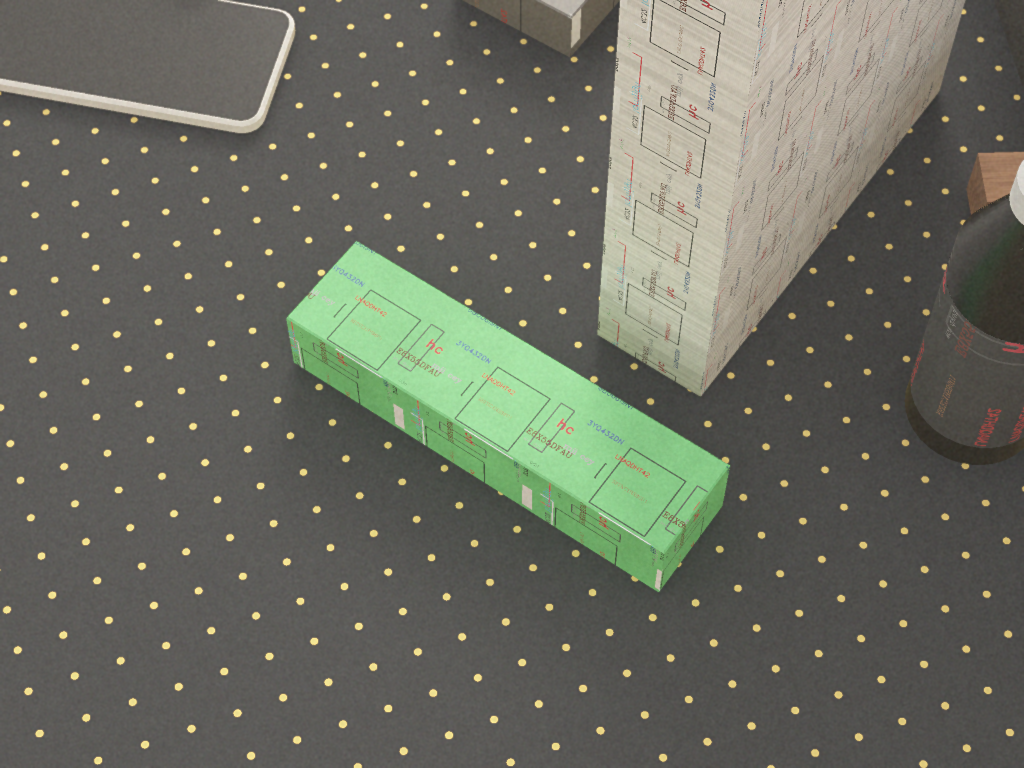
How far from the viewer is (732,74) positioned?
686mm

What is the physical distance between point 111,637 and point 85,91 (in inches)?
10.80

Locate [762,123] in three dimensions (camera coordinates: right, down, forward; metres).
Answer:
(0.090, -0.093, 0.722)

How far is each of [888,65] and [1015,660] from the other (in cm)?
24.8

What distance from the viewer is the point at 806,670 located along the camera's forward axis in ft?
2.627

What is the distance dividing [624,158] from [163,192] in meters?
0.254

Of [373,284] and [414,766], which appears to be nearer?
[414,766]

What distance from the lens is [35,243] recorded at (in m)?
0.906

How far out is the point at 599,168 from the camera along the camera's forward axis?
92.7 cm

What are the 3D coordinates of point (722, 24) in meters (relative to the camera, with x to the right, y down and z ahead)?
(0.070, -0.119, 0.669)

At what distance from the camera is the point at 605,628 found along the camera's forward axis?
2.657 feet

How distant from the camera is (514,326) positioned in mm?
883

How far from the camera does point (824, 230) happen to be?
898 millimetres

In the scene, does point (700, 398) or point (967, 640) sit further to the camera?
point (700, 398)

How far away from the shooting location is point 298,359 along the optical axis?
0.867 metres

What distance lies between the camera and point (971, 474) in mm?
846

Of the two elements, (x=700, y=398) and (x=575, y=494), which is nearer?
(x=575, y=494)

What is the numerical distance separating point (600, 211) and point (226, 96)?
183mm

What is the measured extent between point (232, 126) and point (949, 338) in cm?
34.8

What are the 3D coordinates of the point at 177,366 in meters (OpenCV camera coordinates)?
(-0.145, -0.008, 0.873)

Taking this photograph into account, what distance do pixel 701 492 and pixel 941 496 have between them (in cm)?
11.2
